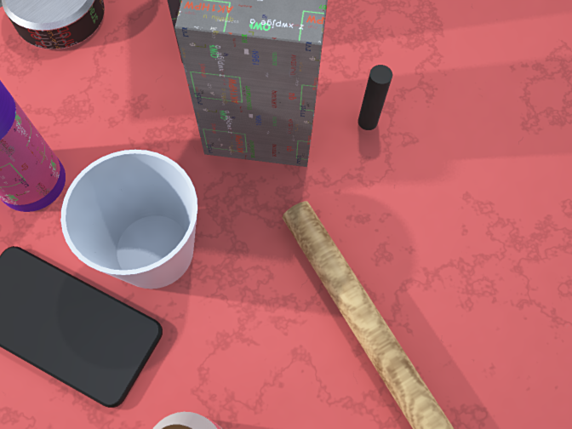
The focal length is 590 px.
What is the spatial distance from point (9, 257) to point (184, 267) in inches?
5.51

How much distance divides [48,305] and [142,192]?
0.111 meters

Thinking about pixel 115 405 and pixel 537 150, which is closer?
pixel 115 405

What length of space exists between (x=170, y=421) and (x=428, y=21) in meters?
0.430

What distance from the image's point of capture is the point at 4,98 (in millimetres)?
384

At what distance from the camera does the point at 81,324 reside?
44.2 cm

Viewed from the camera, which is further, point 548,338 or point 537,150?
point 537,150

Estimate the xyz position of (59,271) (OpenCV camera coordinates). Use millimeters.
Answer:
(-177, 45, 457)

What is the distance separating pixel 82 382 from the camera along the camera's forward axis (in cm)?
42.6

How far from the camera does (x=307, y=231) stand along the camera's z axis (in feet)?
1.494

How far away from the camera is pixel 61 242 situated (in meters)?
0.475

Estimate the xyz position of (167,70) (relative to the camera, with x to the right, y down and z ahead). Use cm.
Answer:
(-10.9, -13.3, 53.9)

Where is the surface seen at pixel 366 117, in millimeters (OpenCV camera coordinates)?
(68, -83, 501)

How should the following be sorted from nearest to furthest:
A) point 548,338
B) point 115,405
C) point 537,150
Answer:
point 115,405, point 548,338, point 537,150

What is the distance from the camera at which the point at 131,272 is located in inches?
14.84

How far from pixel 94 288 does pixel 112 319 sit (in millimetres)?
29

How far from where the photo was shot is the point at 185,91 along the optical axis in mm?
531

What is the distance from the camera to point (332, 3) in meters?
0.571

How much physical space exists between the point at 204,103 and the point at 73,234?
0.131 metres

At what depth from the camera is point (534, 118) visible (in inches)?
20.73

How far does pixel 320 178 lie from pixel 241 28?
17.6 centimetres

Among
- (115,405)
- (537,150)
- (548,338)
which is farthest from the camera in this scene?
(537,150)

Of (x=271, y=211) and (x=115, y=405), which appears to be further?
(x=271, y=211)
